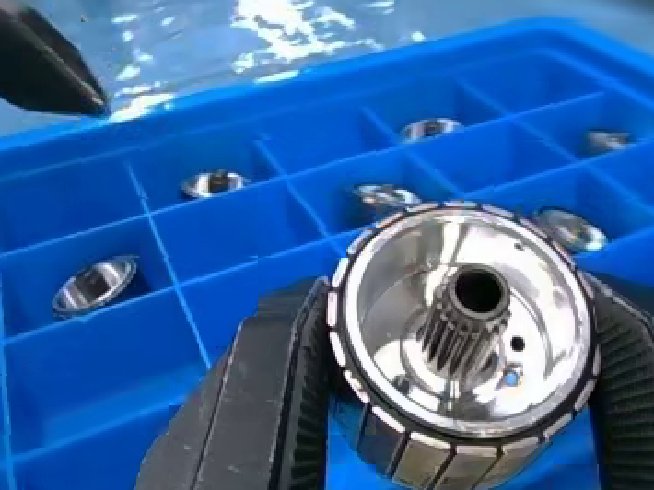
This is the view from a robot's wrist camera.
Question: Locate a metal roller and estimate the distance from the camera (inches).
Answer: <461, 343>, 3.3 inches

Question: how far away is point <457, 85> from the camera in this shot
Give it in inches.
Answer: Around 13.3 inches

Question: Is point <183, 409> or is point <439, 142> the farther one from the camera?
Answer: Point <439, 142>

